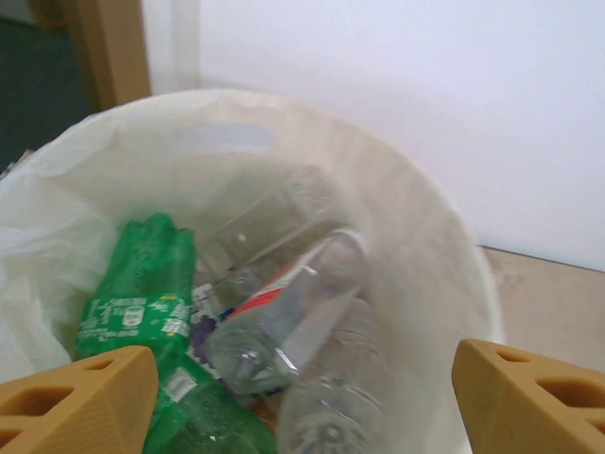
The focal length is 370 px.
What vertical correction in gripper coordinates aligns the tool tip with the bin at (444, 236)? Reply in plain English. The gripper's vertical error to the bin at (444, 236), expressed in its own frame, is 3.9 cm down.
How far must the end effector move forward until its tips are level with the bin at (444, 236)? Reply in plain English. 14.0 cm more.
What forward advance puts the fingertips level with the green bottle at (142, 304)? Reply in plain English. Around 12.4 cm to go.
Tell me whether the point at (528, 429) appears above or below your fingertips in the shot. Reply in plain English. In the shot, the point at (528, 429) is below the fingertips.
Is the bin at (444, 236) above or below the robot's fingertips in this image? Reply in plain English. The bin at (444, 236) appears above the robot's fingertips in the image.
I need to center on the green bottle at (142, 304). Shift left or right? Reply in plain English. My answer: left.
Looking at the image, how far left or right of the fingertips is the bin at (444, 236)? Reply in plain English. About 9.2 cm to the right, I think.
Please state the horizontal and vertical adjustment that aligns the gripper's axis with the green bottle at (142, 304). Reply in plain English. Go 10.5 cm to the left and 8.1 cm down.
